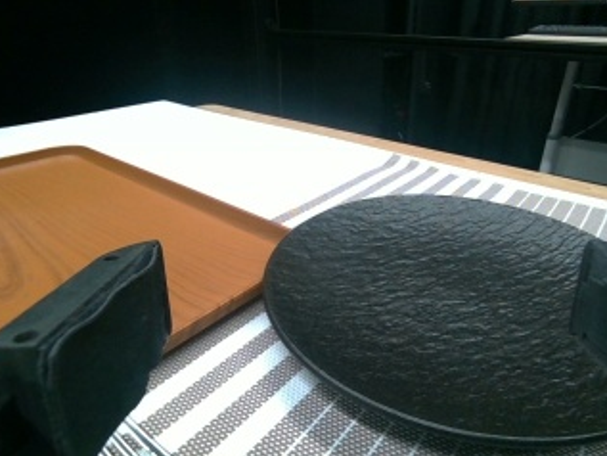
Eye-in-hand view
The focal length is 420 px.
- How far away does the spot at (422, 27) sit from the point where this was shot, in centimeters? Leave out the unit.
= 167.7
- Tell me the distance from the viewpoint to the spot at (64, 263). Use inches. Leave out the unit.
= 11.3
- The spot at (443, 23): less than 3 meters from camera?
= Yes.
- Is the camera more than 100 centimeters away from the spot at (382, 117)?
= Yes.
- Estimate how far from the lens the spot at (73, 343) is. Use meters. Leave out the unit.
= 0.062
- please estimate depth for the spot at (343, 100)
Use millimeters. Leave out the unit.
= 1674
